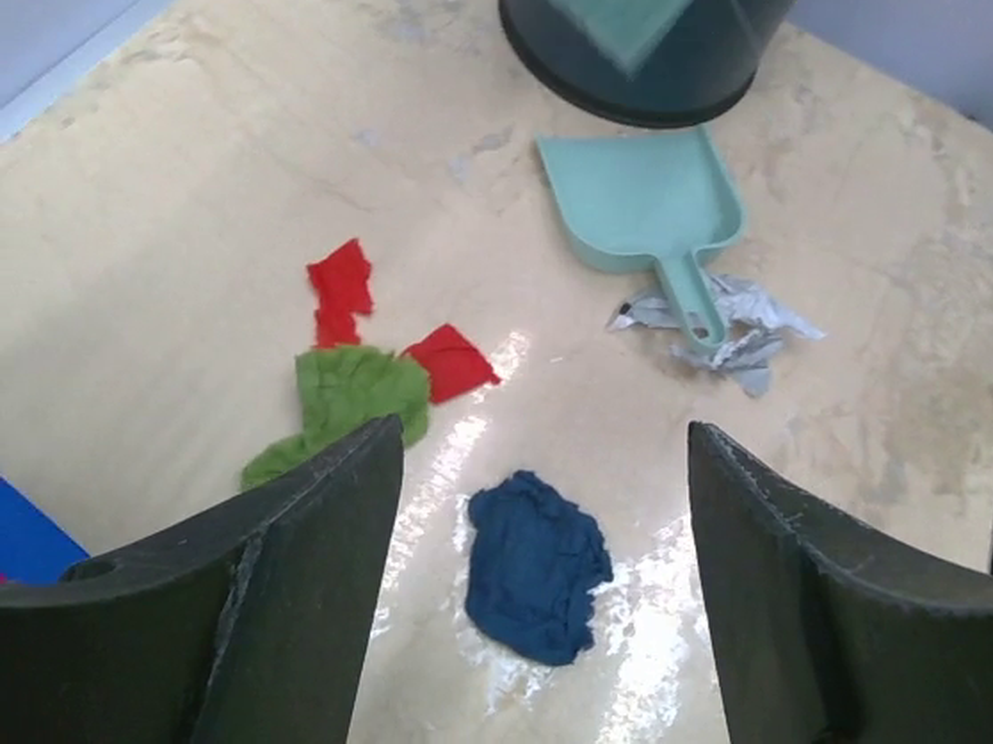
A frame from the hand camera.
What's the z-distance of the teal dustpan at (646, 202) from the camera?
52.8 centimetres
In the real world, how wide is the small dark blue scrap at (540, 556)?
8.0 centimetres
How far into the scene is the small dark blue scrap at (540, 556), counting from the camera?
39.2 centimetres
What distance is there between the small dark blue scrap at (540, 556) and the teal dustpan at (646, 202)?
27.2 centimetres
